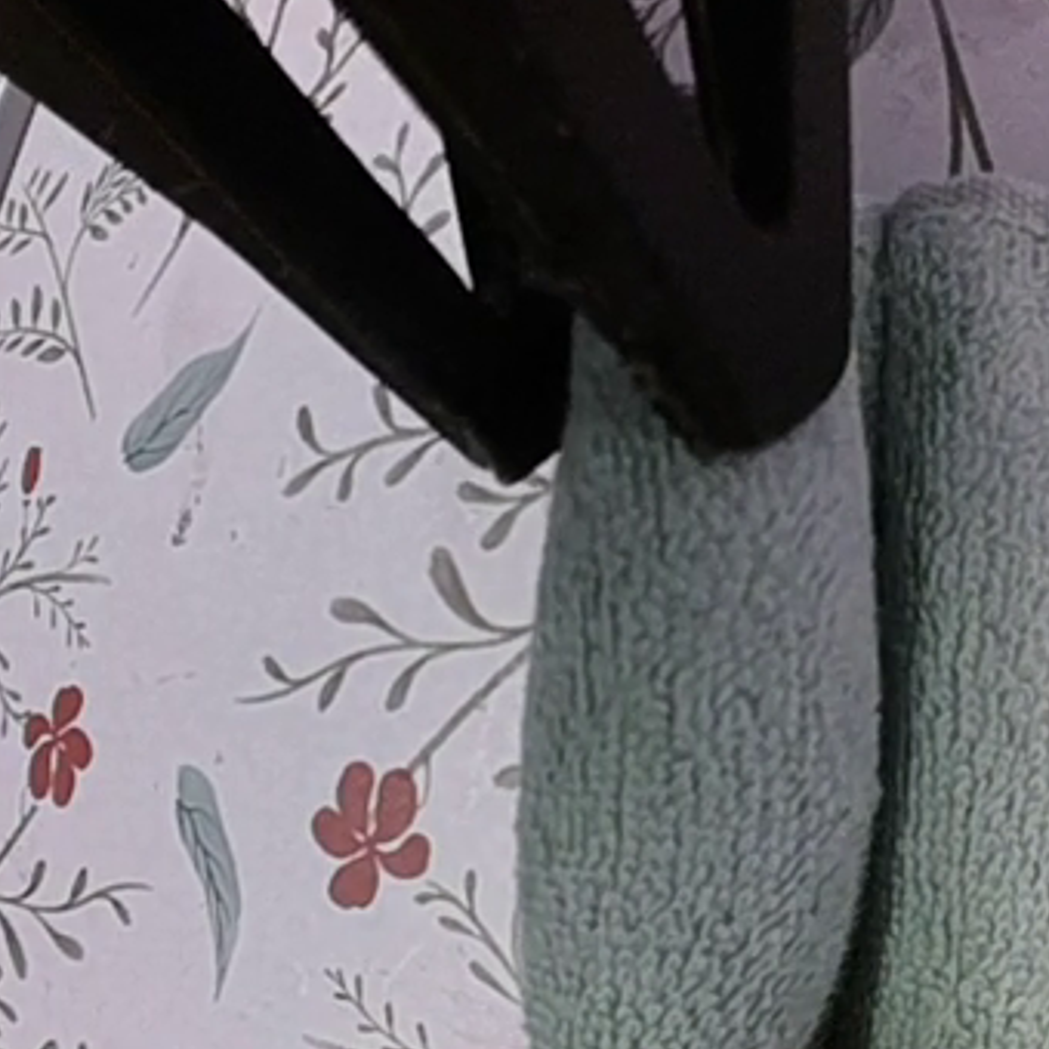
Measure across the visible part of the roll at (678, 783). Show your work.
True span ≈ 2.9 cm
Endpoints: (522, 766), (875, 806)
Span in the image = √((875 - 522)² + (806 - 766)²) = 355 px
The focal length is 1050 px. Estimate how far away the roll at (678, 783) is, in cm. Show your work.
Distance from the camera = focal length · true span / span in the image = 1050 · 2.9 / 355 = 8.6 cm
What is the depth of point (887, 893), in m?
0.092
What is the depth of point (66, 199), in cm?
17.2
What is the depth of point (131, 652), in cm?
14.4
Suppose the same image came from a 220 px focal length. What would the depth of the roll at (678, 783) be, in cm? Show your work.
Distance from the camera = focal length · true span / span in the image = 220 · 2.9 / 355 = 1.8 cm
